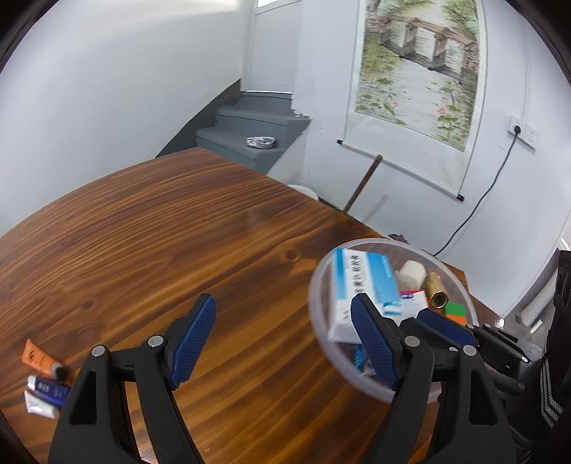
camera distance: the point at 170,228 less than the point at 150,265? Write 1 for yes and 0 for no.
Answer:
0
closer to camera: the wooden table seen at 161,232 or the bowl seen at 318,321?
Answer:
The bowl.
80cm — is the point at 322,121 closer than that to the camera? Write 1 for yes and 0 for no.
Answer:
0
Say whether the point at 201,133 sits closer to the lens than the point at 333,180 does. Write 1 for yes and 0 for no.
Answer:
0
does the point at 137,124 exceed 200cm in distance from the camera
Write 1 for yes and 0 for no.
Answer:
0
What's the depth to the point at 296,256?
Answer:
30.6cm.
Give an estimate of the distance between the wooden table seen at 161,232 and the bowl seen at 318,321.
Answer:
28.4cm.
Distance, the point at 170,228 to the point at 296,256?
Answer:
21.5cm.
